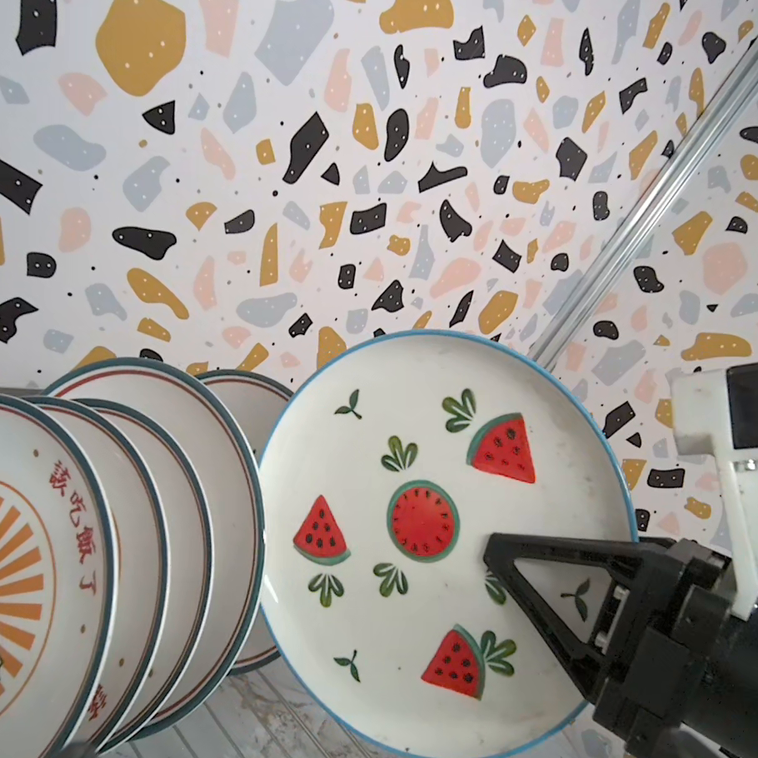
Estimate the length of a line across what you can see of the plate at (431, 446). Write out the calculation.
True span: about 20.6 cm
Edges: (372, 741), (495, 344)
Apparent span = sqrt((495 - 372)^2 + (741 - 344)^2) = 416 px
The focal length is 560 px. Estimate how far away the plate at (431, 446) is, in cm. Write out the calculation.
Depth = focal length * true span / apparent span = 560 * 20.6 / 416 = 27.7 cm
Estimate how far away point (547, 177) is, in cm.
67.6
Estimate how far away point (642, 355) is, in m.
0.782
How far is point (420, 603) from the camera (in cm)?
30.0
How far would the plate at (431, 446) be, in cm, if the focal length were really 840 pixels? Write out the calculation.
Depth = focal length * true span / apparent span = 840 * 20.6 / 416 = 41.6 cm
